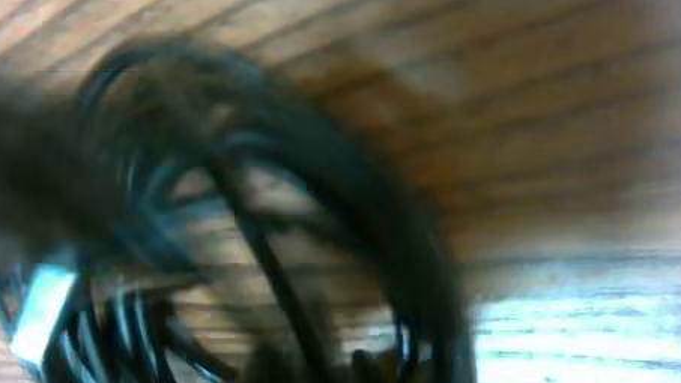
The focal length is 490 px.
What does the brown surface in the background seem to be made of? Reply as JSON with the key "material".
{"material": "wood"}

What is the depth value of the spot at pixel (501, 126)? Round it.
roughly 9cm

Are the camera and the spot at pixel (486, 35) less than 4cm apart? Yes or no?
no

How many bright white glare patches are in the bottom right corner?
There is one bright glare patch in the bottom right corner.

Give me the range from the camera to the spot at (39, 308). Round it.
roughly 11cm

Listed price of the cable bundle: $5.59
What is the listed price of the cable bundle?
The listed price of the cable bundle is $5.59.

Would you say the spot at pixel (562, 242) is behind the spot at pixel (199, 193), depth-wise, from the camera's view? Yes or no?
no

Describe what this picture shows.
A blurry close-up shows a tangle of dark, looped cables on a brown, streaked surface, with bright light reflecting at the lower right.

